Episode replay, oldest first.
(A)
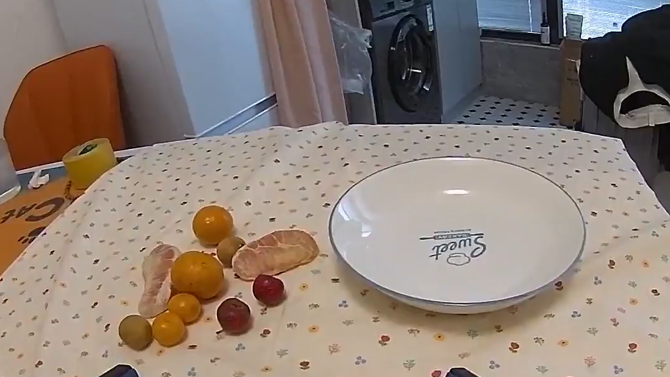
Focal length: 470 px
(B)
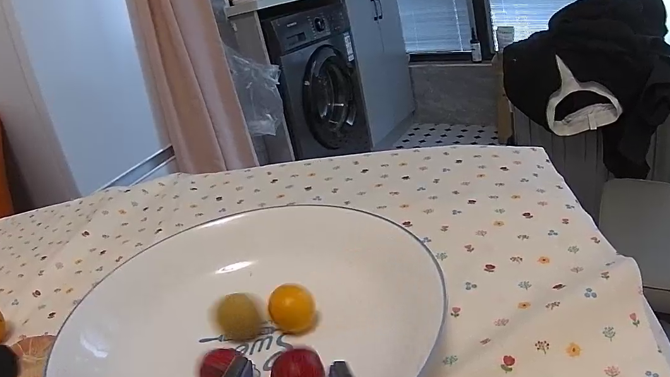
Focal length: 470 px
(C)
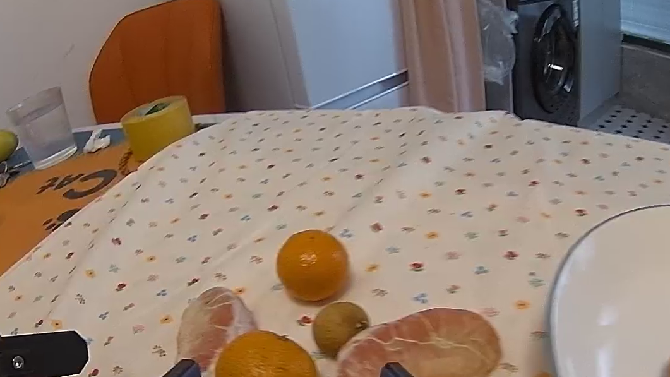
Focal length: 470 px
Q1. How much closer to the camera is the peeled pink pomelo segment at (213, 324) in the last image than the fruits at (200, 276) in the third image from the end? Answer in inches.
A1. 5.4 inches

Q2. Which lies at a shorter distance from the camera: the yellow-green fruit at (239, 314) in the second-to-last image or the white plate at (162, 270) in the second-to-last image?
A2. The yellow-green fruit

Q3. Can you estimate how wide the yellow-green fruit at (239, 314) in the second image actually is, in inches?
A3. About 1.0 inches

